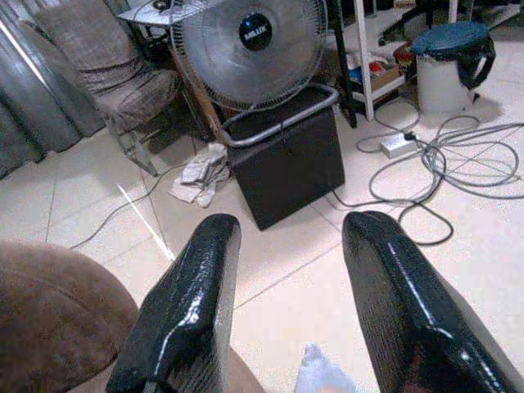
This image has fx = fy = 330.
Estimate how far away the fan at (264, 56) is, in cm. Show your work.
Physical span: about 42.9 cm
Endpoints: (175, 56), (321, 56)
Span in the image = 321 - 175 = 146 px
Depth = focal length * physical span / span in the image = 330 * 42.9 / 146 = 97.0 cm
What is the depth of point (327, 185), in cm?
118.0
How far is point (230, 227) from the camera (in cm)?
8.5
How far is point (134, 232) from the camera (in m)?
1.379
